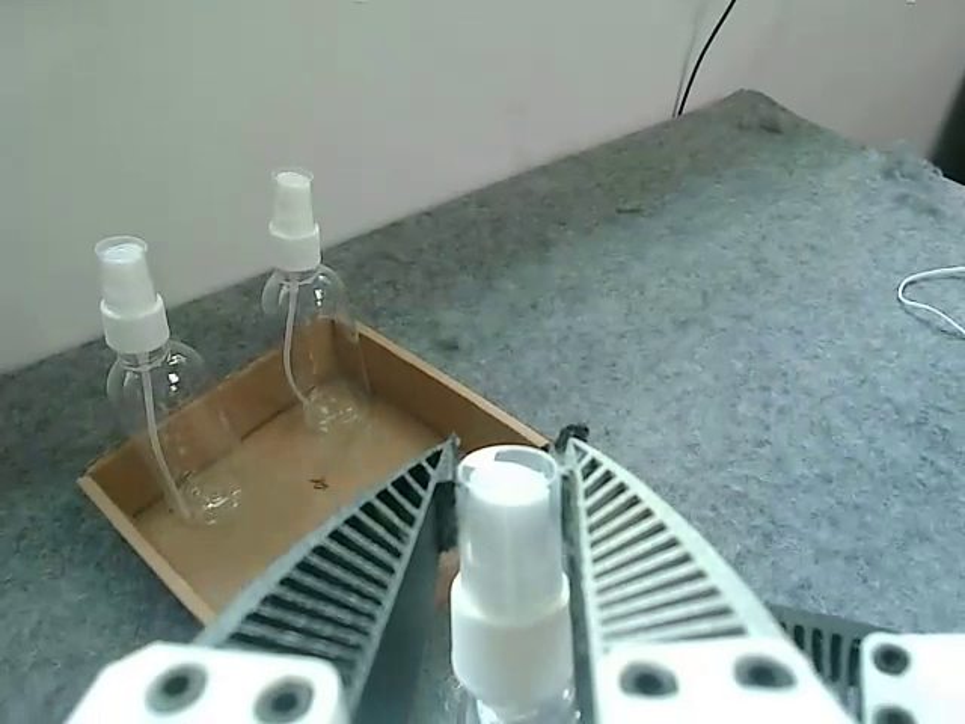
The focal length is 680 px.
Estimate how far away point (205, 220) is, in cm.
43.4
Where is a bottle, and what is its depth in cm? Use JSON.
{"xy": [306, 297], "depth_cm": 32.6}
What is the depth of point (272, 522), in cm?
34.0
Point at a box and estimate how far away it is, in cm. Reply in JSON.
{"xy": [205, 564], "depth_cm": 32.4}
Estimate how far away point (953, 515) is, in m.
0.343
